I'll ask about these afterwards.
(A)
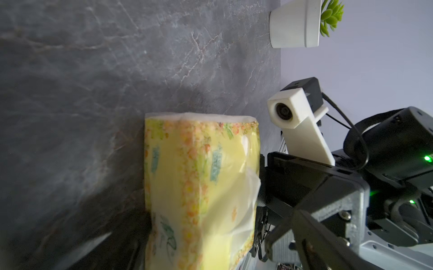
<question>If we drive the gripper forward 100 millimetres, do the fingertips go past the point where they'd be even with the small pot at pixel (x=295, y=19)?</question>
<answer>no</answer>
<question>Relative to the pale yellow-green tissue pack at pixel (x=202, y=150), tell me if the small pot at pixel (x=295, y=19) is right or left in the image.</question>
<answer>right</answer>
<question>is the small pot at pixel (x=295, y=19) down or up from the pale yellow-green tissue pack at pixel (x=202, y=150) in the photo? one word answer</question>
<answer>up</answer>
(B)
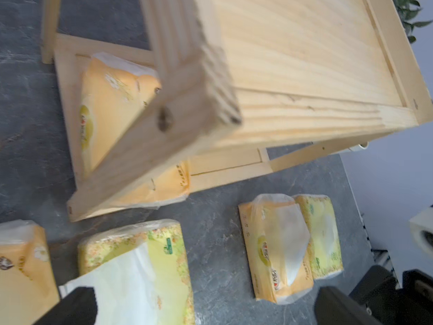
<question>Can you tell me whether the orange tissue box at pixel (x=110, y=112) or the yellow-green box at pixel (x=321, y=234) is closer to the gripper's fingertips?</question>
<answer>the orange tissue box</answer>
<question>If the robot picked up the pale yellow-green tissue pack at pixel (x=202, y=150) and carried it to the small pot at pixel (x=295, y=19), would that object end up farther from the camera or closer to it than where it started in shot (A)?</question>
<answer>farther</answer>
